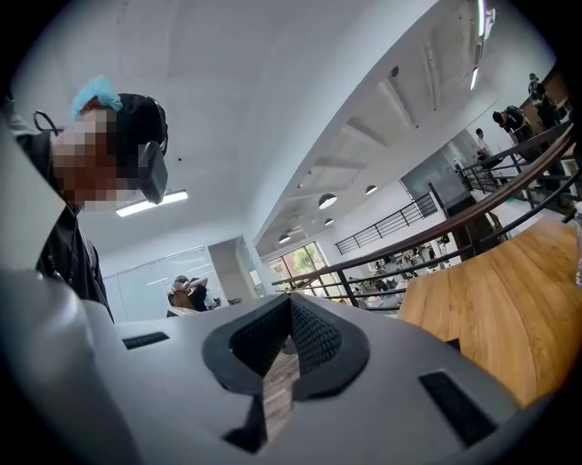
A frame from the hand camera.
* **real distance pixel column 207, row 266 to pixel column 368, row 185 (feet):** 21
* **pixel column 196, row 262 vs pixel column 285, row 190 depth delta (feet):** 2
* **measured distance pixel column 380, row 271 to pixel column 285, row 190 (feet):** 23
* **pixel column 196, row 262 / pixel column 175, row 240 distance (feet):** 2
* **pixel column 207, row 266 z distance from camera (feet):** 8
